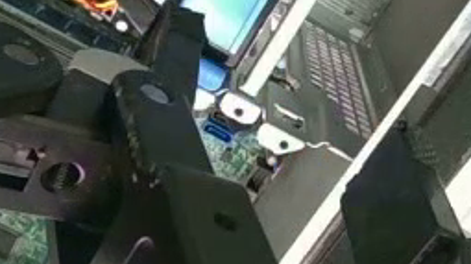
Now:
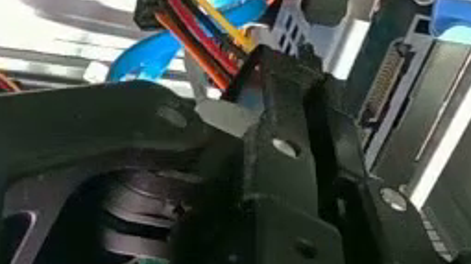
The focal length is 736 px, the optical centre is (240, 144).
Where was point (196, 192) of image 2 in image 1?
moved
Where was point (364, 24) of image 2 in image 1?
out of view
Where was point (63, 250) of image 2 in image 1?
on the gripper
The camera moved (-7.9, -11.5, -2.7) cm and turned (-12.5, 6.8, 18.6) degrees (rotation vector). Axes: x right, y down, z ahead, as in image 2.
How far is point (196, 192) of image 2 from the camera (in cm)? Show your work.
Match in image 1: it moved, so can't triangulate
Depth by eye ≈ 11.3 cm
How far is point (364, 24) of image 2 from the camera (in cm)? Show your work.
Match in image 1: out of view, so can't triangulate
Depth by eye ≈ 19.1 cm
